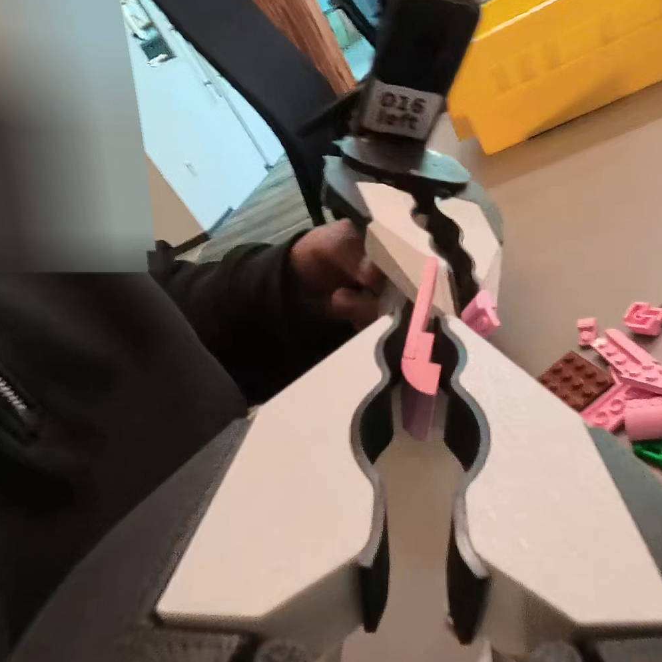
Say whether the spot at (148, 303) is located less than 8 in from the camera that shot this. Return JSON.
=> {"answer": false}
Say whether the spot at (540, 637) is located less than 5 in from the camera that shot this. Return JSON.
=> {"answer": true}
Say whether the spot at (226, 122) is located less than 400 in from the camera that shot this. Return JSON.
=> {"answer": true}
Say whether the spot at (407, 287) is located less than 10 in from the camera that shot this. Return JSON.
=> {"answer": true}
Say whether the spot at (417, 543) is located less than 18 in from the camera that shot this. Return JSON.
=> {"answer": true}
